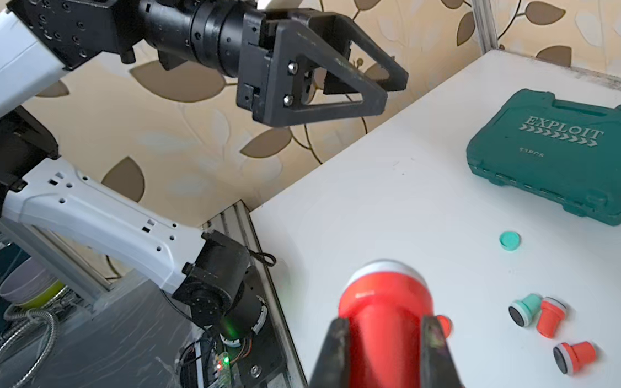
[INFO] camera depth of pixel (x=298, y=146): 88.9 centimetres
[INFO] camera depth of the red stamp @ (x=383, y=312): 9.8 centimetres
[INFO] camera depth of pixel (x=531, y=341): 39.7 centimetres
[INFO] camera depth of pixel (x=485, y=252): 49.3 centimetres
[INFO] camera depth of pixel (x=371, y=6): 81.2 centimetres
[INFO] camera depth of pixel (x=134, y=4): 29.2 centimetres
